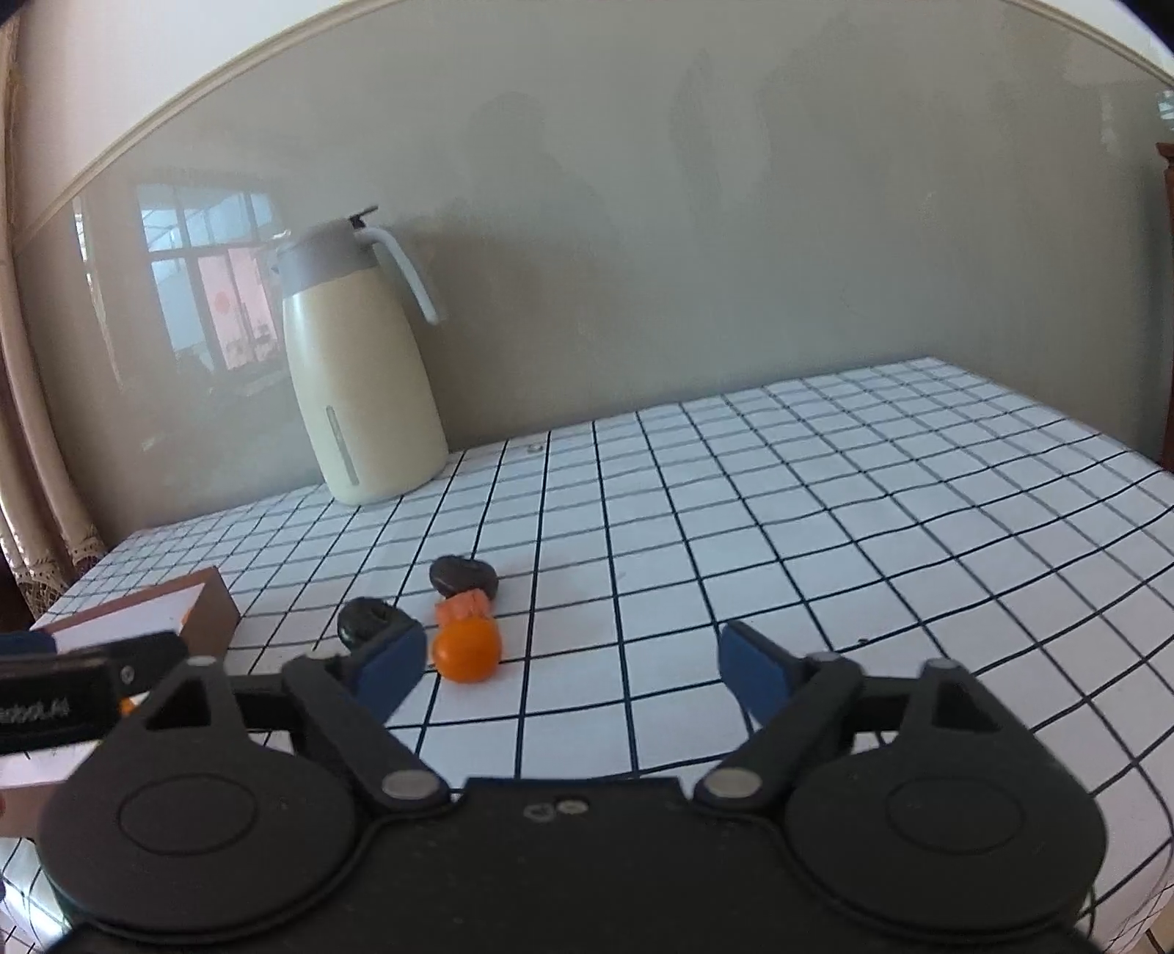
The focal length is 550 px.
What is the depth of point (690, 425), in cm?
50.6
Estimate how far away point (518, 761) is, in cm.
20.5
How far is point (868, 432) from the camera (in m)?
0.408
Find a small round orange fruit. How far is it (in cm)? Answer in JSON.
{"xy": [467, 647], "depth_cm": 24.6}
